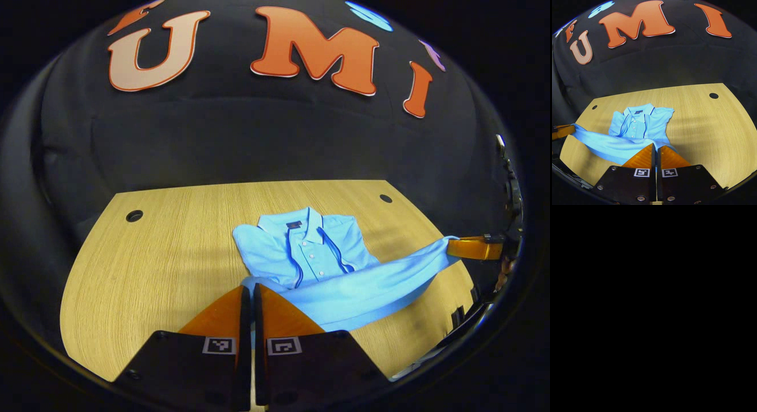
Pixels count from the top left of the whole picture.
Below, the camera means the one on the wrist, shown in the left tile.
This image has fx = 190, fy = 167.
**Question:** How much distance separates the camera from the light blue polo shirt near <308, 251> in centimeters?
**Answer:** about 39 centimeters

**Question:** How far away from the viewer does the point at <176, 264> sit in centimeters?
**Answer:** about 33 centimeters

**Question:** How far apart, point to point, are the wooden table near <153, 263> and the light blue polo shirt near <308, 251> in centimeters?
**Answer:** about 35 centimeters

**Question:** Camera distance of the wooden table near <153, 263> in centimeters?
**Answer:** about 32 centimeters

**Question:** how far away is the point at <203, 287> from the camera in this shot
Report lengths in centimeters.
**Answer:** about 30 centimeters

**Question:** Which is closer to the camera if you compare the point at <123, 145> and the point at <337, 180>?
**Answer:** the point at <123, 145>

**Question:** Compute the depth of the point at <130, 128> in camera coordinates. Report lengths in centimeters.
**Answer:** about 37 centimeters

